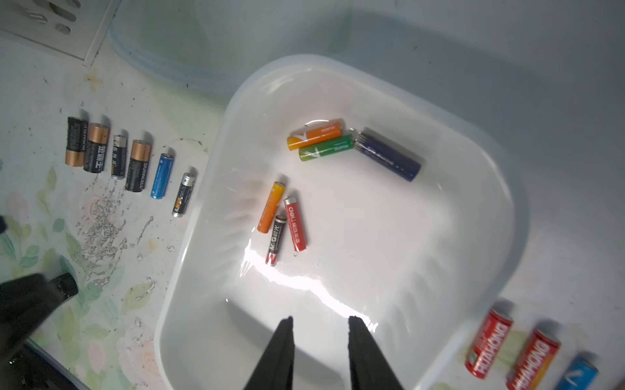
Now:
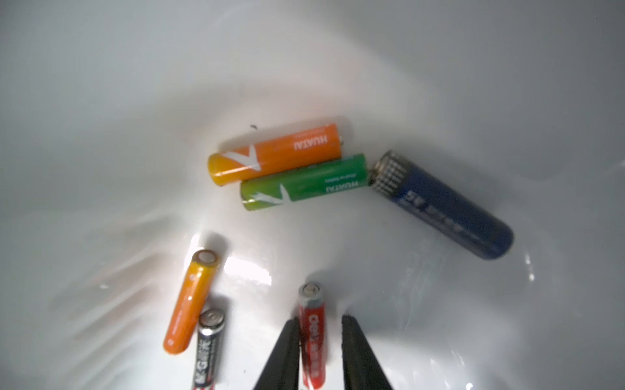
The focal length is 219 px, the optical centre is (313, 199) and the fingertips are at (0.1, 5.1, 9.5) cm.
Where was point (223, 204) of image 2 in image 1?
[291, 159]
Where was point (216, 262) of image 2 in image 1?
[284, 186]
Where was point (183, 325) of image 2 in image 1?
[267, 216]
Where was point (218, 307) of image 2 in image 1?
[282, 215]
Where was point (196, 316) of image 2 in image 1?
[273, 213]
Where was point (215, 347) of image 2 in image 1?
[280, 231]
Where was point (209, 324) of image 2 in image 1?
[279, 218]
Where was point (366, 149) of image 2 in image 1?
[352, 132]
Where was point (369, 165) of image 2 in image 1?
[353, 138]
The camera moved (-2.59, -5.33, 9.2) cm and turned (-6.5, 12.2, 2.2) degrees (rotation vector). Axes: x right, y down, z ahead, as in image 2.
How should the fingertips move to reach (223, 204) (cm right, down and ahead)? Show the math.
Same point in image 1: (291, 159)
Lens distortion: small, but non-square pixels can throw off triangulation
Estimated depth ≈ 8.4 cm
Right of the camera = (x - centre x) · depth / focal length = (223 - 313) · 8.4 / 219 = -3.5 cm
Down from the camera = (y - centre y) · depth / focal length = (204 - 199) · 8.4 / 219 = 0.2 cm
Offset = (right, down, depth) - fingertips = (-3.5, 0.2, 8.4) - (0.1, 5.1, 9.5) = (-3.6, -4.9, -1.1) cm
Would closing now pinch that exact spot? no
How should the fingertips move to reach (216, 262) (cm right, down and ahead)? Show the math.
Same point in image 1: (284, 186)
Lens distortion: small
With the camera's turn undone = (284, 186) rotated by (6.5, -12.2, -2.2) degrees = (233, 161)
Disparity in y = 161 - 262 = -101 px
Pixels from centre = 161 - 199 = -38 px
Depth = (focal length · move down - pixels from centre · move ahead) / disparity = (219 · (-5.33) - (-38) · 9.2) / (-101) = (-1167.27 - (-349.6)) / (-101) = -817.67 / (-101) = 8.1 cm
Right of the camera = (x - centre x) · depth / focal length = (216 - 313) · 8.1 / 219 = -3.6 cm
Down from the camera = (y - centre y) · depth / focal length = (262 - 199) · 8.1 / 219 = 2.3 cm
Offset = (right, down, depth) - fingertips = (-3.6, 2.3, 8.1) - (0.1, 5.1, 9.5) = (-3.7, -2.8, -1.4) cm
Would closing now pinch that exact spot? no
